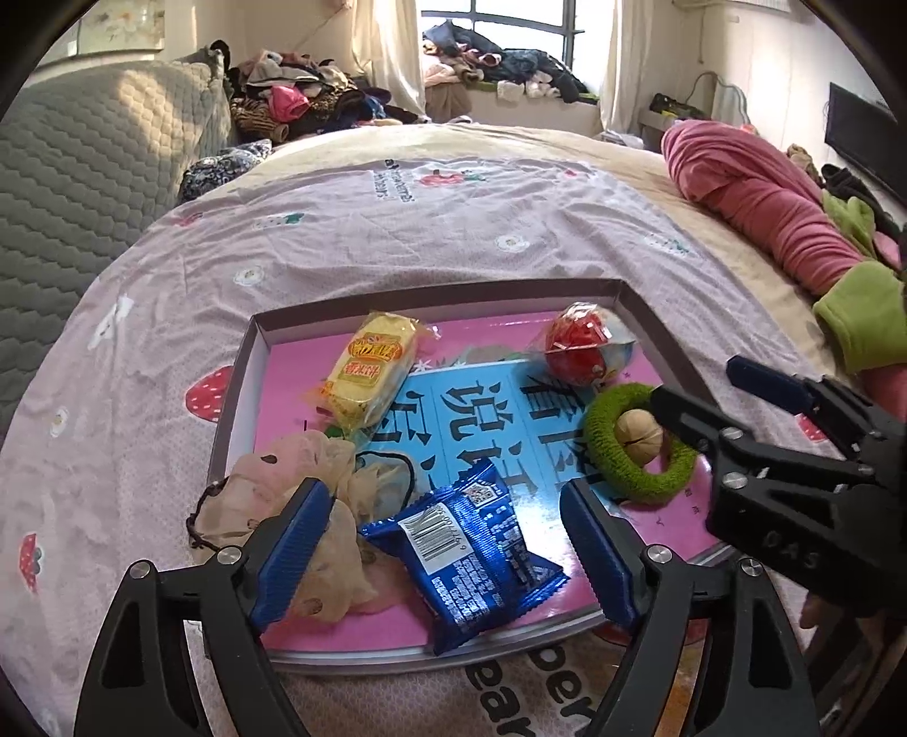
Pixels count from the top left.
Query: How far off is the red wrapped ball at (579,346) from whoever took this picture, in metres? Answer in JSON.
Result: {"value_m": 0.195}
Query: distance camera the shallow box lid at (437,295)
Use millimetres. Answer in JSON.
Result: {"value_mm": 254}
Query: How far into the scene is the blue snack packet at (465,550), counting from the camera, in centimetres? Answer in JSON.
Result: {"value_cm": 13.6}
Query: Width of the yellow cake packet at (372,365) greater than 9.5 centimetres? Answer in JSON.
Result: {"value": false}
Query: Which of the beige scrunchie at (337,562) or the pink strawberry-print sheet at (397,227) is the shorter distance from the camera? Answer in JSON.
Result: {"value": "beige scrunchie"}
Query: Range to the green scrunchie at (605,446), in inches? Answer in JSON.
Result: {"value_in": 7.0}
